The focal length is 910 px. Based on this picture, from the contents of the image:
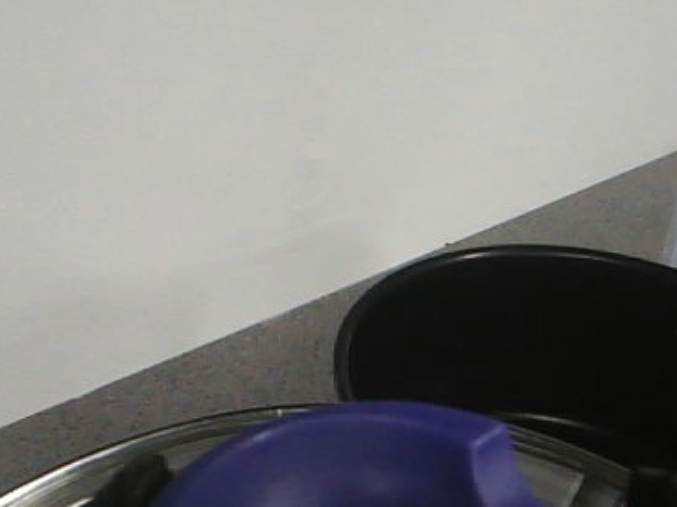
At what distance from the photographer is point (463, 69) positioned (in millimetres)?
588

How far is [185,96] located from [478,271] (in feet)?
0.586

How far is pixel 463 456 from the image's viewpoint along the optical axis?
0.102 metres

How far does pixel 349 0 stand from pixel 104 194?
170 millimetres

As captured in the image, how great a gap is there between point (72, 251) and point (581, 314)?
240 mm

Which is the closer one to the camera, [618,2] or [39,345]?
[39,345]

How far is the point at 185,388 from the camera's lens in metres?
0.496

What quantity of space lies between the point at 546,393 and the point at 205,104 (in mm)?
219

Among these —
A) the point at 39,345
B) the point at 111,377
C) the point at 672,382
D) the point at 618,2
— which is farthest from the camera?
the point at 618,2

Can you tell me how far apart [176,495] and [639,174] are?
0.759 m

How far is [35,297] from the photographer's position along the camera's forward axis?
44.3cm

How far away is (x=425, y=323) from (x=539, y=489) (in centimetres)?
16.0

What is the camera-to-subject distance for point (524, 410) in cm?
40.5

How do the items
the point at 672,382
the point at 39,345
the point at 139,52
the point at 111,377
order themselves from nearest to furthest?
the point at 672,382, the point at 139,52, the point at 39,345, the point at 111,377

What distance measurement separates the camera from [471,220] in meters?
0.662

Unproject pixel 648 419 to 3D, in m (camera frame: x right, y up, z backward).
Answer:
(0.133, -0.071, -0.381)

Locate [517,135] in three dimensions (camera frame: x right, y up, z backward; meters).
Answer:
(0.131, 0.086, -0.658)

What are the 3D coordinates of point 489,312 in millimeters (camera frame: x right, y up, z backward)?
(64, -25, -378)

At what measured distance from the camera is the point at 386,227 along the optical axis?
60.0cm

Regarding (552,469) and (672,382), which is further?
(672,382)

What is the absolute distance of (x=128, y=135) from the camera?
1.443 ft

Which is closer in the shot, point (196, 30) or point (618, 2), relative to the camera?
point (196, 30)

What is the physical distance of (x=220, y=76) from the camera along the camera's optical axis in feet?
1.515
